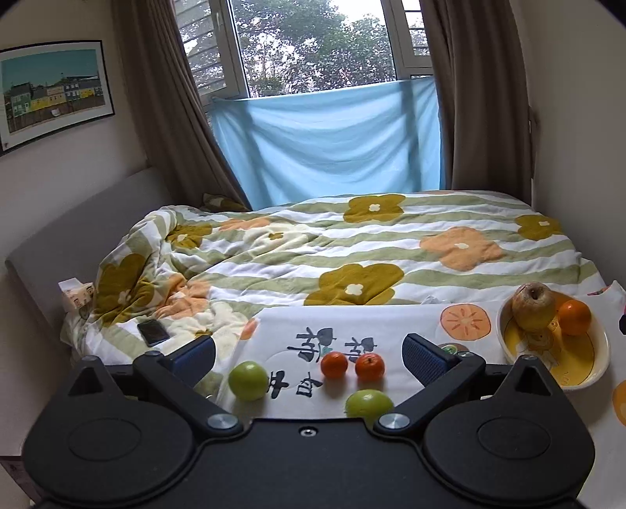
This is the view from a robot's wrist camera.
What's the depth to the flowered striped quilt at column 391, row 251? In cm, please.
94.9 centimeters
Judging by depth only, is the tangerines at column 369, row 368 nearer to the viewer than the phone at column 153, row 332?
yes
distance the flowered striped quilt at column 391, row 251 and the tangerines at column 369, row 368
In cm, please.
66.6 centimeters
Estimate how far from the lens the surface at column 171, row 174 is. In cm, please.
161.8 centimeters
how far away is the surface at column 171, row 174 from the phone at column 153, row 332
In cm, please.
118.8 centimeters
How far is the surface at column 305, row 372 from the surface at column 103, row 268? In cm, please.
92.4 centimeters
